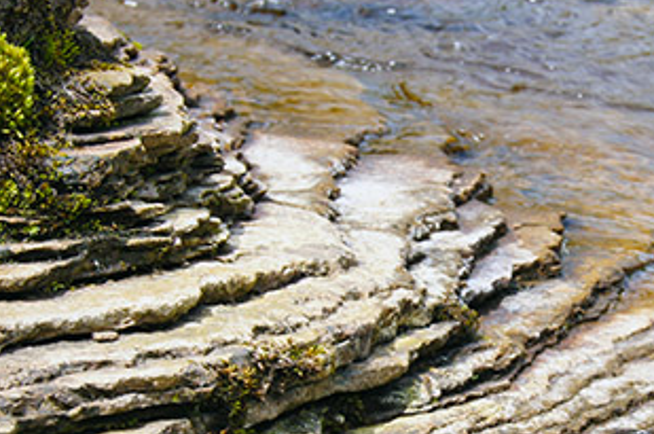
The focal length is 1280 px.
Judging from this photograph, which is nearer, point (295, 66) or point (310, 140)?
point (310, 140)

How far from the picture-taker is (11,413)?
482 cm

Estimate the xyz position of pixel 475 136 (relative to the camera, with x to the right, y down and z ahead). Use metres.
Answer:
(1.11, -0.60, 9.60)

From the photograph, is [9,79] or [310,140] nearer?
[9,79]

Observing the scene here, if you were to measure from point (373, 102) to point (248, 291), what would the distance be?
14.7ft

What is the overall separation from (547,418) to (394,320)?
0.84 meters

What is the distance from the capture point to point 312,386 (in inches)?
216

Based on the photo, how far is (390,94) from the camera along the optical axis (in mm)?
10470

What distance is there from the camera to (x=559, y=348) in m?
6.52

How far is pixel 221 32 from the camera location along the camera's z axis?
39.2 ft

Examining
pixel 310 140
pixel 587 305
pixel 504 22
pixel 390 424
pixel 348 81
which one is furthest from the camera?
pixel 504 22

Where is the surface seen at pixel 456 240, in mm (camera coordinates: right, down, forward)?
(716, 127, 7117)

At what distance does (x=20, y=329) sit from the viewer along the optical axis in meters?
5.10

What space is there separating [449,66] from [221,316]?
6.53 m

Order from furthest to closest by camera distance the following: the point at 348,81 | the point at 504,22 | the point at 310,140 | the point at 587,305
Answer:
the point at 504,22 → the point at 348,81 → the point at 310,140 → the point at 587,305

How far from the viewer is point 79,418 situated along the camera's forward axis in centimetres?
493

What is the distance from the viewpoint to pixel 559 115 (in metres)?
10.4

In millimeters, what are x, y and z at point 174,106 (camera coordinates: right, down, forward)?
(-740, -538, 6574)

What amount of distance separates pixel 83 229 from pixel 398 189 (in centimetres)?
243

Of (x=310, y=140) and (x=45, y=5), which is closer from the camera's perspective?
(x=45, y=5)

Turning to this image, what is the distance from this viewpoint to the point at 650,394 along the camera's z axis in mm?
6250

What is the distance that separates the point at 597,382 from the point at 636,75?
6.23 metres

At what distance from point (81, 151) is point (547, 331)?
2446 mm
